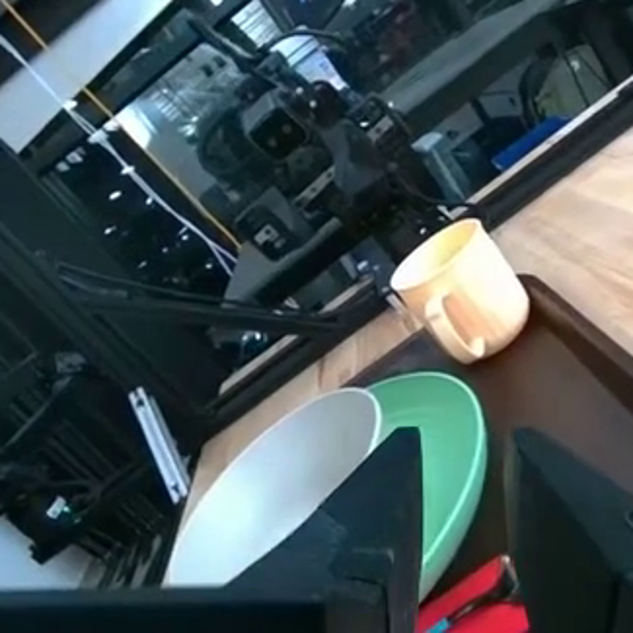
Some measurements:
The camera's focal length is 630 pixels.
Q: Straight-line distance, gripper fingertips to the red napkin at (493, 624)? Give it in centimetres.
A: Estimated at 22.4 centimetres.
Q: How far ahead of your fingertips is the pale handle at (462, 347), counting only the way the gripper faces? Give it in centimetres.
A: About 33.6 centimetres, forward only.
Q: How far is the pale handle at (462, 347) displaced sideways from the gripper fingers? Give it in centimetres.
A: About 3.5 centimetres right.
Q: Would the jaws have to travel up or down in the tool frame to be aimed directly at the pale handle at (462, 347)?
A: The gripper should go down.
